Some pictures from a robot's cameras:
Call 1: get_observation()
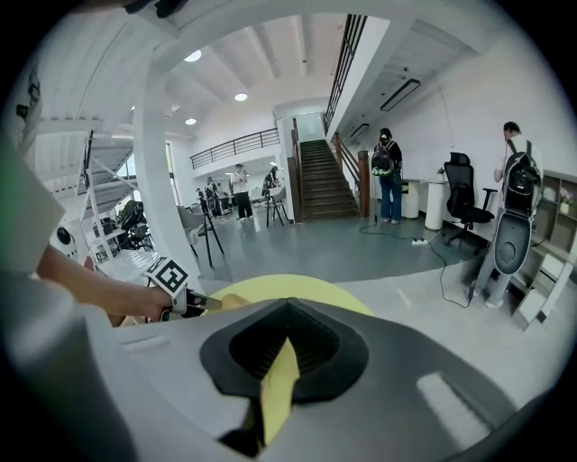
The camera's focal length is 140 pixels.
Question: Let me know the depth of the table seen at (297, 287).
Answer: 0.48 m

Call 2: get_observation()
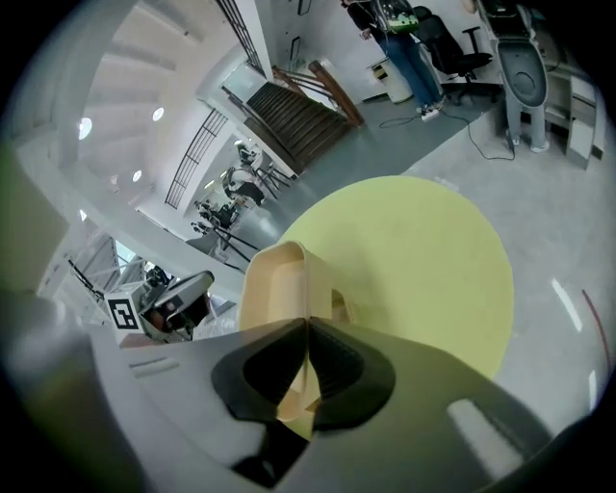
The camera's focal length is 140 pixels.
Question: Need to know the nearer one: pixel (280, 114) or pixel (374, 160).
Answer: Pixel (374, 160)

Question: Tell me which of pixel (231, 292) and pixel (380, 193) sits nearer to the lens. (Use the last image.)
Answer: Pixel (380, 193)

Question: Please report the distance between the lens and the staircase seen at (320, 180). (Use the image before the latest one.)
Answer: 3.43 m

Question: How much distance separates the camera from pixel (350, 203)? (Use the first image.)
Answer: 2.76 m

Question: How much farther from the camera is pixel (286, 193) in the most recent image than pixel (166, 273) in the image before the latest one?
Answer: 2.13 m

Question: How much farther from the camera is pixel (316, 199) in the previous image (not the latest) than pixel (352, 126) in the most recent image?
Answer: 0.99 m

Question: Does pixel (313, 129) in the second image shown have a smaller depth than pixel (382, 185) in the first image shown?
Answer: Nope

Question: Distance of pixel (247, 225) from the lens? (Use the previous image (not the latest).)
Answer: 3.13 m

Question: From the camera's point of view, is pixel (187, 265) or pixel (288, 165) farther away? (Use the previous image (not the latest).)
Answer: Pixel (288, 165)

